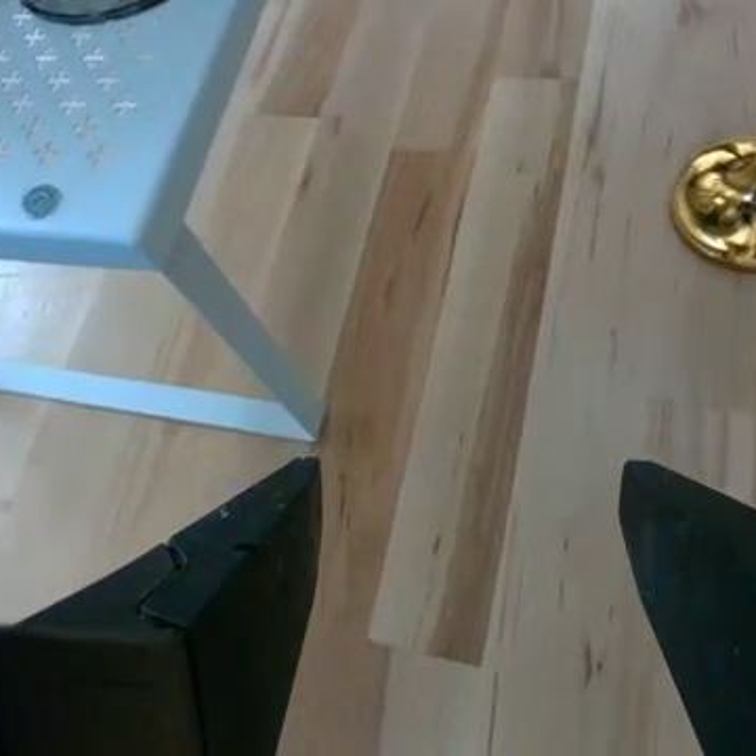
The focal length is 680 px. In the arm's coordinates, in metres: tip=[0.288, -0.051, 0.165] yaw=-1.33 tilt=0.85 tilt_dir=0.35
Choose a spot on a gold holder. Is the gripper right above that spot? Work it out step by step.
Gold holder: at (752, 198)
Where the gripper would land: (496, 639)
Offset right in the image ≈ 0.118 m
Offset up in the image ≈ 0.167 m
Image right, in the arm's axes = (cos(yaw), sin(yaw)) = (cos(-1.33), sin(-1.33)) = (0.238, -0.971)
Image up, in the arm's axes = (-sin(yaw), cos(yaw)) = (0.971, 0.238)
Move = offset right * image right + offset up * image up = 0.118 * (0.238, -0.971) + 0.167 * (0.971, 0.238) = (0.190, -0.075) m
Goal = tip + move = (0.288, -0.051) + (0.190, -0.075) = (0.478, -0.126) m
Length of the move = sqrt(0.190^2 + (-0.075)^2) = 0.204 m
Lined up (within 0.02 m)? 0.204 >= 0.02, so no
